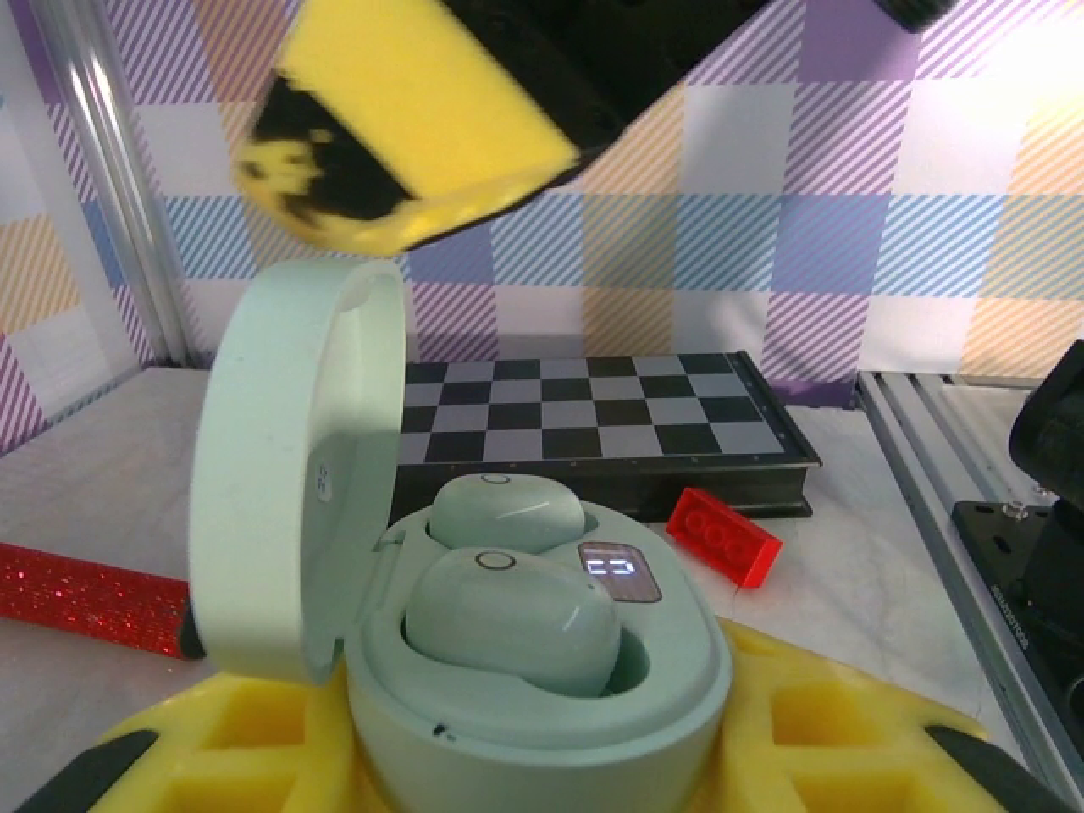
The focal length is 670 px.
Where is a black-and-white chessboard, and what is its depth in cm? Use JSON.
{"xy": [593, 407], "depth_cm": 50.1}
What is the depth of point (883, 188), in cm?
55.5
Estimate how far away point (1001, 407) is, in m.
0.555
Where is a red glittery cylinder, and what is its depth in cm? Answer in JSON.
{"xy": [85, 597], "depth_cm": 35.2}
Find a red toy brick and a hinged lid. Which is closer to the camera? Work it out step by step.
Red toy brick: pixel (724, 534), depth ≈ 39.2 cm
Hinged lid: pixel (297, 458), depth ≈ 5.0 cm
Comparison: 5.0 < 39.2
Answer: hinged lid
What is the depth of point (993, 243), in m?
0.557
